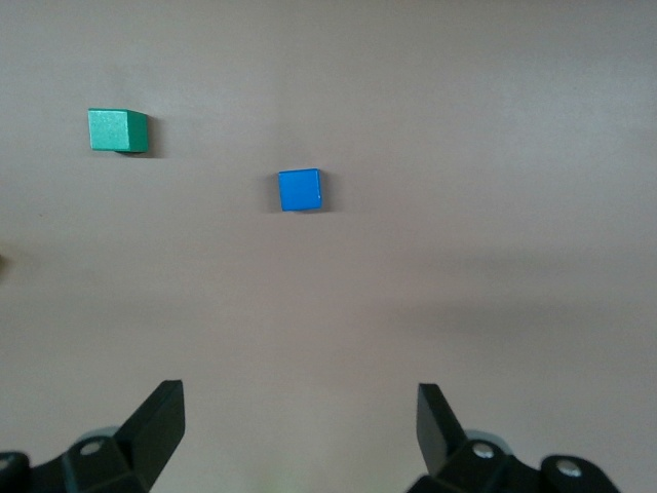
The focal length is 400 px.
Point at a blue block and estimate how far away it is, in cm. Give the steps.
Pixel: (300, 185)
Edge pixels: (298, 169), (301, 209)
Size in pixels = √((301 - 298)² + (209 - 169)²) = 40 px
Actual size ≈ 5.0 cm
Depth = focal length × actual size / size in pixels = 400 × 5.0 / 40 = 50.0 cm
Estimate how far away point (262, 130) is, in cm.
53.2
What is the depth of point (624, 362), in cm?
59.5
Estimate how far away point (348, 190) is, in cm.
54.7
